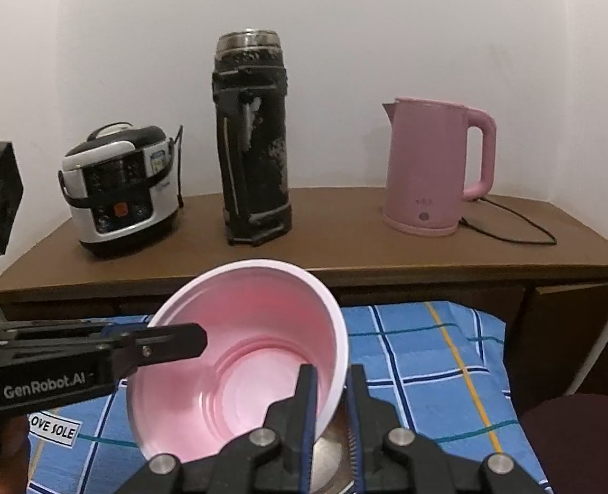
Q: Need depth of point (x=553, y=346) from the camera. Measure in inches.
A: 20.1in.
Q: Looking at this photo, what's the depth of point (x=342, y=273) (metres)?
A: It's roughly 0.433m from the lens.
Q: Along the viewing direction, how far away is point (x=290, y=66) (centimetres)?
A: 66.6cm, roughly.
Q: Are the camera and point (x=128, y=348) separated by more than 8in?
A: no
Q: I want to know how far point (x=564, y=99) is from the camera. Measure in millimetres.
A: Around 649mm.
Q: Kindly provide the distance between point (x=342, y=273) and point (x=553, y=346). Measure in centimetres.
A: It comes to 51.1cm.
